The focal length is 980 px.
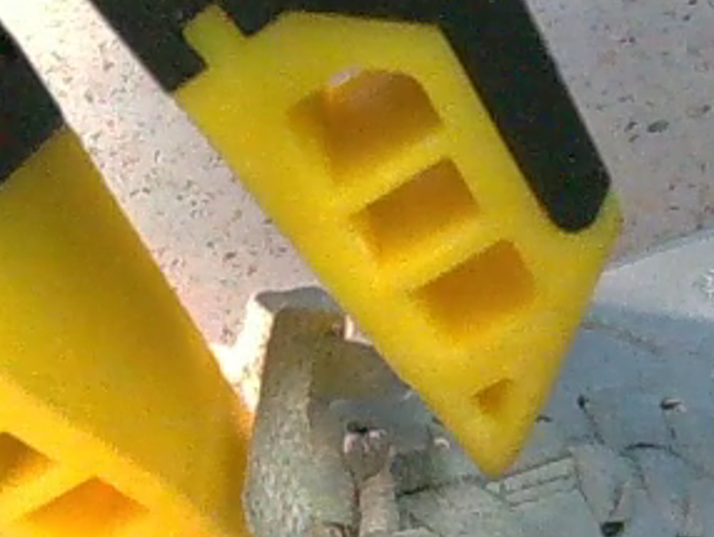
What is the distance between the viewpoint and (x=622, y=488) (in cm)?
13.4

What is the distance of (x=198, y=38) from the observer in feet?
0.237

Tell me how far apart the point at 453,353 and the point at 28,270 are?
44 mm

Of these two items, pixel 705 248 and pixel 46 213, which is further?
pixel 705 248

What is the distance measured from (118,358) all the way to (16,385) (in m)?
0.019

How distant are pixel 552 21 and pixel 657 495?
0.590 ft

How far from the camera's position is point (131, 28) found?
0.071 meters

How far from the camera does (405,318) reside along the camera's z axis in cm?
9.4

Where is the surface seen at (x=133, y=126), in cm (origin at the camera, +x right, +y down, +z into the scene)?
(-7.0, -4.5, 30.0)

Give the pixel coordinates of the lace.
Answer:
(375, 490)

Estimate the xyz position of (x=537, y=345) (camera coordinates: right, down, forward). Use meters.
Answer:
(0.018, 0.008, 0.100)

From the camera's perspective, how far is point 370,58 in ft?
0.250

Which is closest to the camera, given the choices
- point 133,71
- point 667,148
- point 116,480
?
point 116,480

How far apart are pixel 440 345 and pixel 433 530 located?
41 mm

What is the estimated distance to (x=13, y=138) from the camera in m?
0.107

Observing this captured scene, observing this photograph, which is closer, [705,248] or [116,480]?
[116,480]

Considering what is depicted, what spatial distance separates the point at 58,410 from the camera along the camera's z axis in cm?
9.2

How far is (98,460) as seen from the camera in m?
0.097
